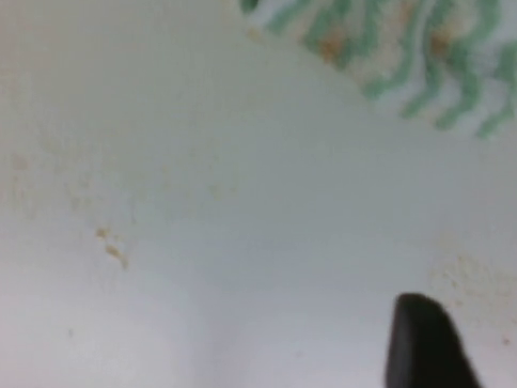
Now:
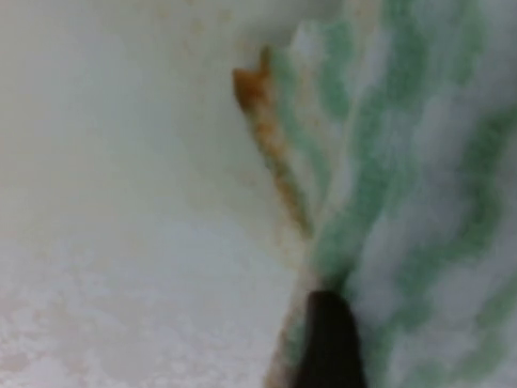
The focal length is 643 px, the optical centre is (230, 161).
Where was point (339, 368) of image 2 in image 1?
on the gripper
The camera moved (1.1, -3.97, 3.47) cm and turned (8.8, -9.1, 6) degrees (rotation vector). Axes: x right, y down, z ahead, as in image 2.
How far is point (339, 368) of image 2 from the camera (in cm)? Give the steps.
Same point in image 1: it moves with the camera, so can't triangulate
Depth by eye ~ 8.9 cm
